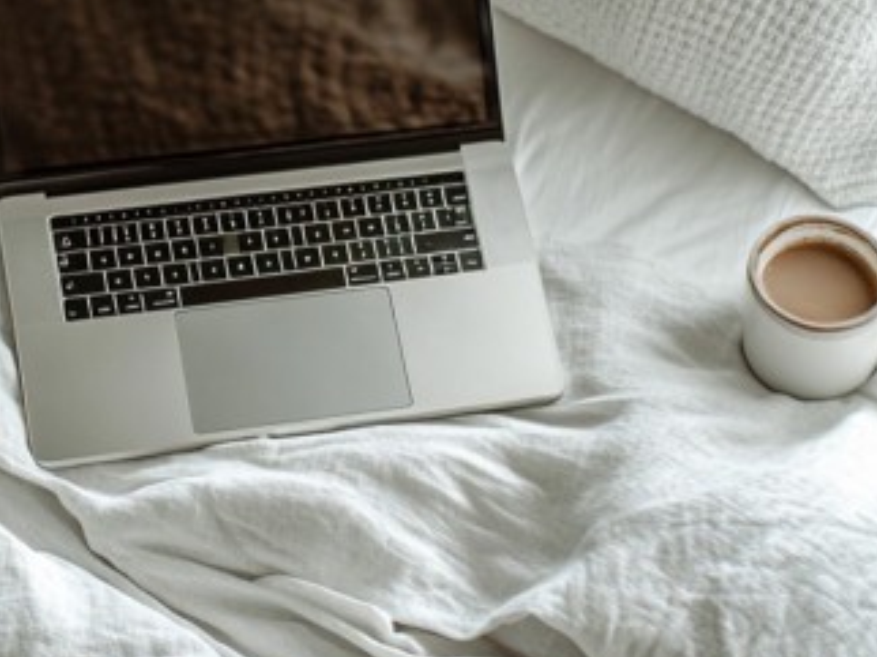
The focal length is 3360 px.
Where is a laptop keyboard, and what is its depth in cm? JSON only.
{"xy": [265, 243], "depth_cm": 223.5}
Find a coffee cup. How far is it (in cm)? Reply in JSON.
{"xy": [818, 306], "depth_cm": 212.0}
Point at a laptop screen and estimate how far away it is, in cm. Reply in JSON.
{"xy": [235, 36], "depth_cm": 221.2}
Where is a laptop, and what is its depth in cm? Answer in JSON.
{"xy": [254, 170], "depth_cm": 224.9}
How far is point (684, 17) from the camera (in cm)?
222.1
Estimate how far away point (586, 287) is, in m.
2.203
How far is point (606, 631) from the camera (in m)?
1.970
